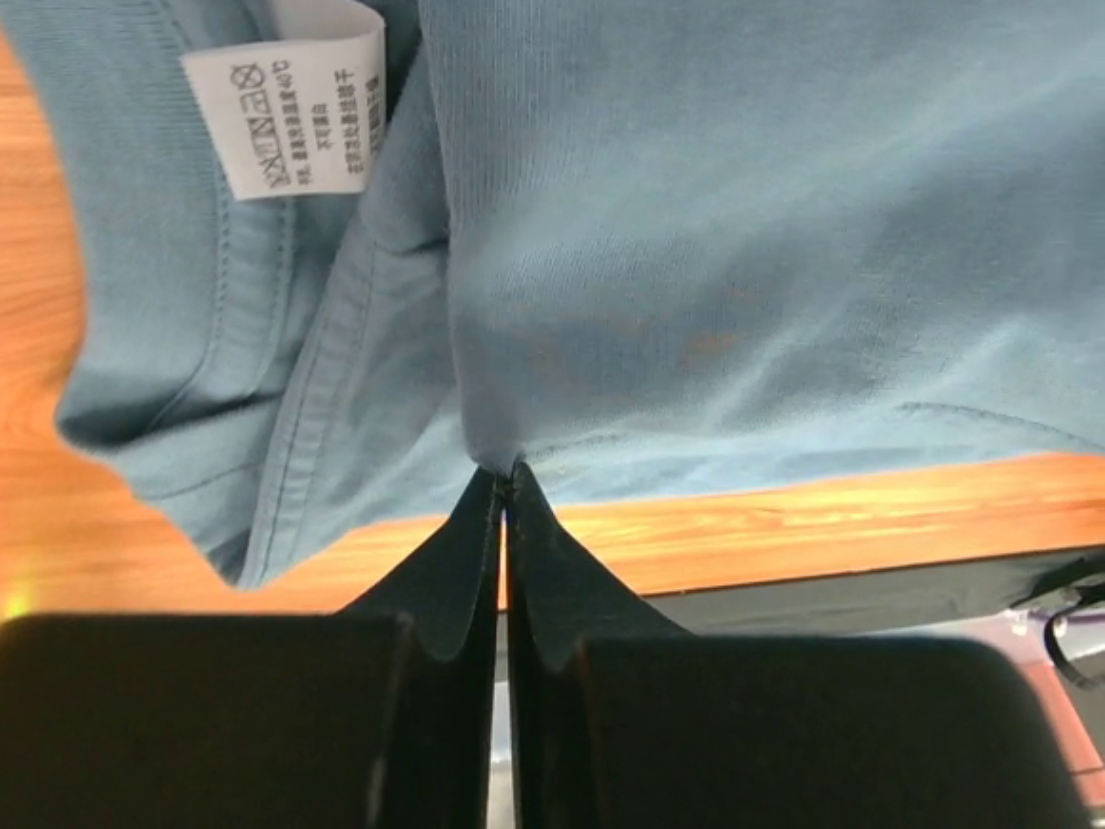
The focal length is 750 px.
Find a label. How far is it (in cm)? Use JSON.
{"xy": [291, 105], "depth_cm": 7.9}
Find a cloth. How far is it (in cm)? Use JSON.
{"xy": [731, 210], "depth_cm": 10.6}
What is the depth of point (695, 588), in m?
0.329
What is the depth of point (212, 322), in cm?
11.8
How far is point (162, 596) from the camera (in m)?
0.236
